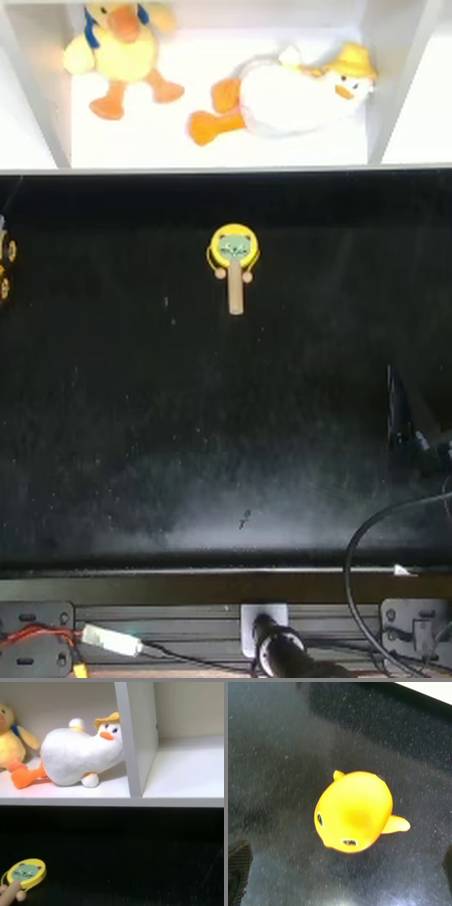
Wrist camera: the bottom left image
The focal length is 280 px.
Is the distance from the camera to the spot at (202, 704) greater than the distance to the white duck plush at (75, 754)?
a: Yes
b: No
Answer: a
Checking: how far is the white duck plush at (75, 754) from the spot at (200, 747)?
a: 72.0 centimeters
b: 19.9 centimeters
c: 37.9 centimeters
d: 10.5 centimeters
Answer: b
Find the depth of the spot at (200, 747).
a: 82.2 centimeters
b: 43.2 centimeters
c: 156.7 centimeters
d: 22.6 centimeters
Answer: b
